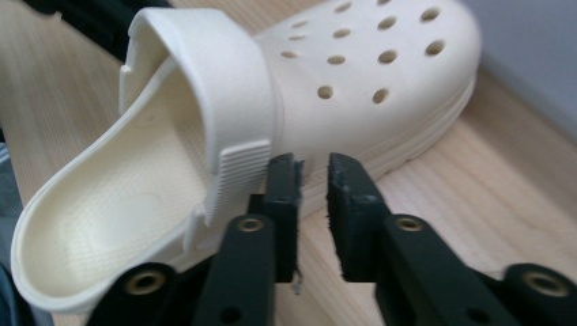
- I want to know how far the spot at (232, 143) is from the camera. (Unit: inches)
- around 3 inches
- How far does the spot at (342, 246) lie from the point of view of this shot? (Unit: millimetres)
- around 83 millimetres
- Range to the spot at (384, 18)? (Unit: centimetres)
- around 14 centimetres
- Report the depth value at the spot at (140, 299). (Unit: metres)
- around 0.05 metres
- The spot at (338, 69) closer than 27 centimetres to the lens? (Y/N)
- Y
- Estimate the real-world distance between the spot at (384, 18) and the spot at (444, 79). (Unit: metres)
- around 0.04 metres
